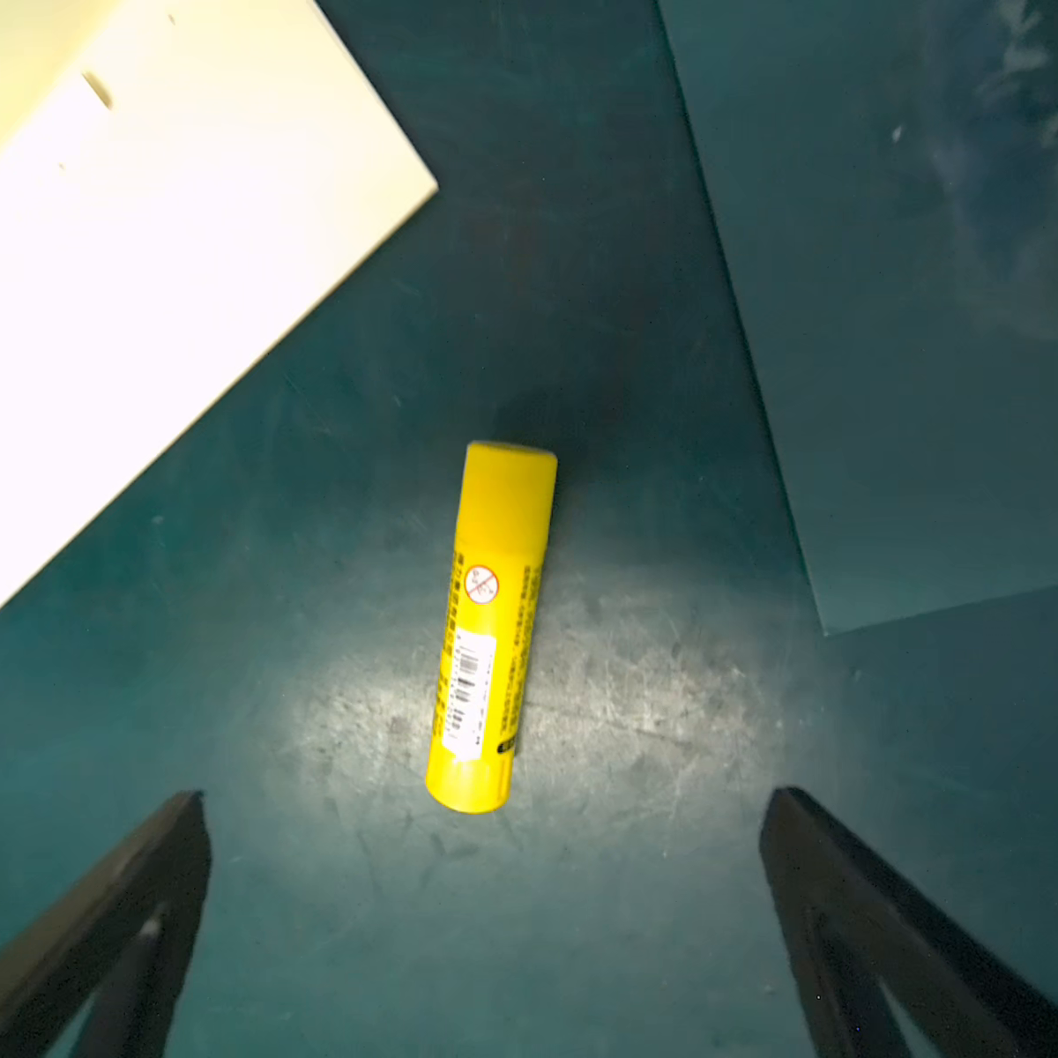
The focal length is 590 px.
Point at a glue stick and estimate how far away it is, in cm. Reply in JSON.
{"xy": [507, 475], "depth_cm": 15.9}
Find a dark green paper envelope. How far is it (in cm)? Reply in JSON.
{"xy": [1036, 420], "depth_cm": 15.5}
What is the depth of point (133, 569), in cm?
21.7
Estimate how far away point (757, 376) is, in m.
0.168
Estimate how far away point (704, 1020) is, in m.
0.188
